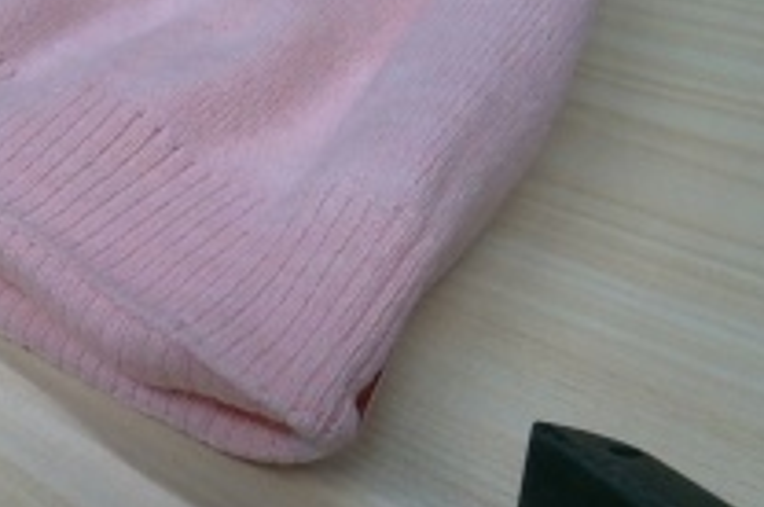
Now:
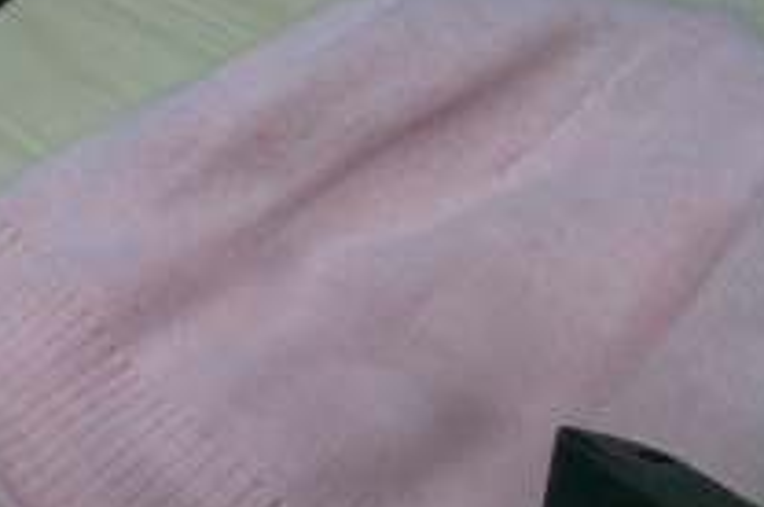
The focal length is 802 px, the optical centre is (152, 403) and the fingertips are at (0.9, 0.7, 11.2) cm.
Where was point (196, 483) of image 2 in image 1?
[83, 122]
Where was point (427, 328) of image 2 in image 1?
out of view
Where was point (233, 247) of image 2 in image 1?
out of view
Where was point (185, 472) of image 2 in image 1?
[72, 116]
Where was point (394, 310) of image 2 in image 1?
out of view
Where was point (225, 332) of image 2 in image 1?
[102, 39]
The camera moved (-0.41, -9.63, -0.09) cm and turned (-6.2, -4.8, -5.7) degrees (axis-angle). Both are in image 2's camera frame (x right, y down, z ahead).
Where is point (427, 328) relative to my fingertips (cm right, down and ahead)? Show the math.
Match in image 1: out of view, so can't triangulate
Estimated depth ≈ 18.3 cm
Right of the camera = (x - centre x) * depth / focal length = (427 - 152) * 18.3 / 802 = 6.3 cm
Down from the camera = (y - centre y) * depth / focal length = (328 - 403) * 18.3 / 802 = -1.7 cm
From the fingertips = (right, down, depth) - fingertips = (6.3, -1.7, 18.3) - (0.9, 0.7, 11.2) = (5.4, -2.4, 7.1) cm
If I closed now, would that point be between the fingertips? no
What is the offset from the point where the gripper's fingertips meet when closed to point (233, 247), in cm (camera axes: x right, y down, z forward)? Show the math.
Match in image 1: out of view, so can't triangulate
Estimated depth ≈ 20.1 cm
Right of the camera = (x - centre x) * depth / focal length = (233 - 152) * 20.1 / 802 = 2.0 cm
Down from the camera = (y - centre y) * depth / focal length = (247 - 403) * 20.1 / 802 = -3.9 cm
From the fingertips = (right, down, depth) - fingertips = (2.0, -3.9, 20.1) - (0.9, 0.7, 11.2) = (1.1, -4.6, 8.9) cm
If I closed now, would that point be between the fingertips? no
